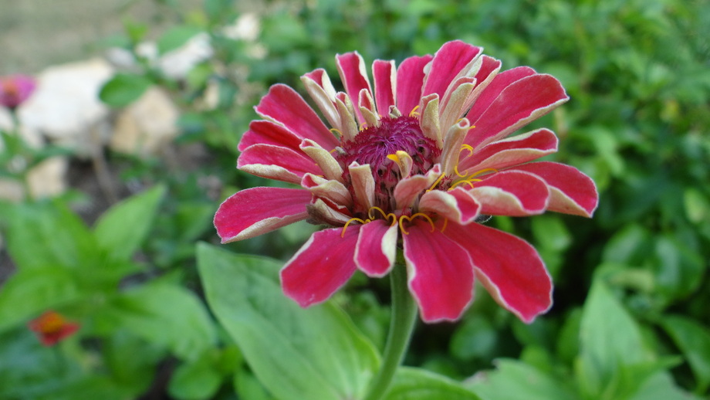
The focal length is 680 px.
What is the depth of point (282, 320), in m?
0.18
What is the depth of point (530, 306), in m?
0.12
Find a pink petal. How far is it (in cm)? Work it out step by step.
Pixel: (506, 269)
Edges: (455, 224), (547, 310)
Size in pixels = √((547 − 455)² + (310 − 224)²) = 126 px
Real size ≈ 2.3 cm
Distance = focal length × real size ÷ size in pixels = 680 × 2.3 ÷ 126 = 12.4 cm
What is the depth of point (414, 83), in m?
0.16
